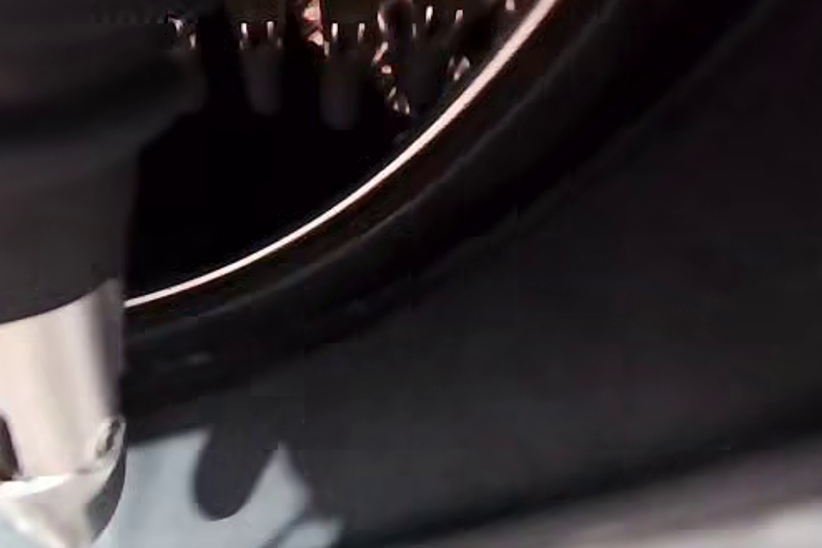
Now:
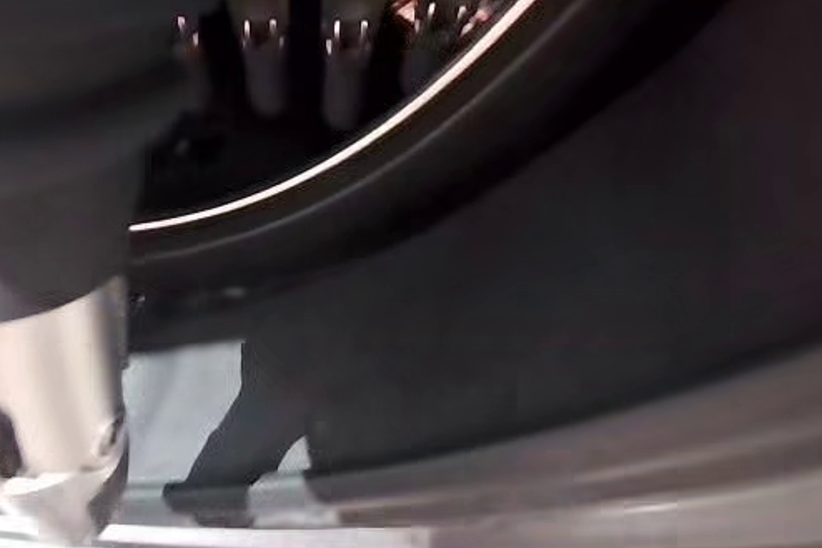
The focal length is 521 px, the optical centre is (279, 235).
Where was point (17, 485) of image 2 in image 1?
on the gripper
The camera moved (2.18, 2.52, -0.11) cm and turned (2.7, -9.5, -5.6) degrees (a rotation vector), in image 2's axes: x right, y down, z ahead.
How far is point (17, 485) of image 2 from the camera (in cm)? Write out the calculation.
Match in image 1: it moves with the camera, so can't triangulate
Estimated depth: about 8.5 cm
